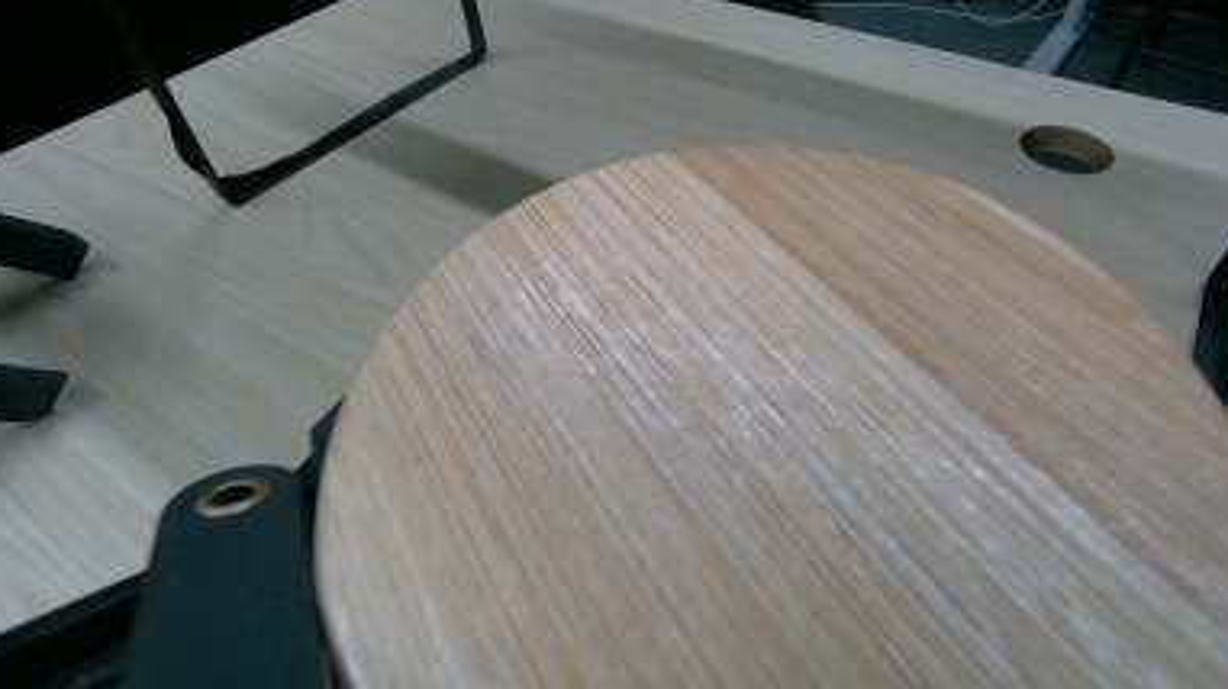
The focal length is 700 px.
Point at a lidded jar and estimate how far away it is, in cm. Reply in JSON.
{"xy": [804, 433], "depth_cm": 6.7}
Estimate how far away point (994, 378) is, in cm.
7.0
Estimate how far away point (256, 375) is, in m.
0.299
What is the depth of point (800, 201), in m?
0.089
